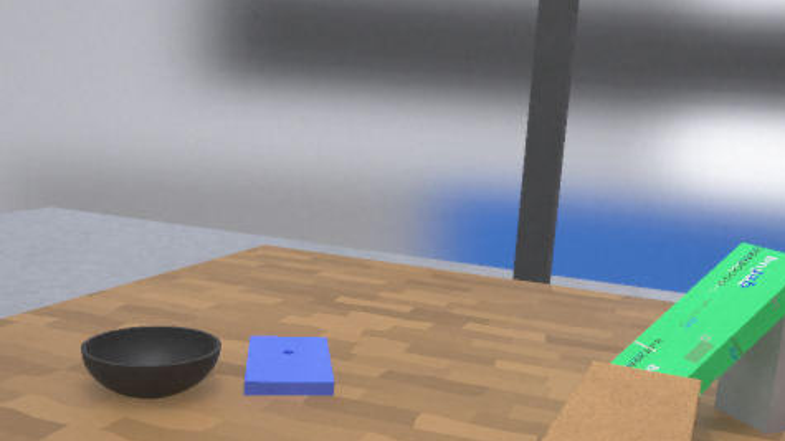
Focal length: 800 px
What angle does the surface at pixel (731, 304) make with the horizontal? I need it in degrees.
39°
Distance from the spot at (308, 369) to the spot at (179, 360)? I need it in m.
0.095 m
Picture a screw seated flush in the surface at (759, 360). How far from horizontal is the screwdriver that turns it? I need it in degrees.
0°
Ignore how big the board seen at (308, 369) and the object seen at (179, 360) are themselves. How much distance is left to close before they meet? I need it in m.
0.022 m
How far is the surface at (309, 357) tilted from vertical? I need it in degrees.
90°
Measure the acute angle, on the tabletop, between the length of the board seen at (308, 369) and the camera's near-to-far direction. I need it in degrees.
8°
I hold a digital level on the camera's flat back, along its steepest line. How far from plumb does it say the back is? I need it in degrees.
8°
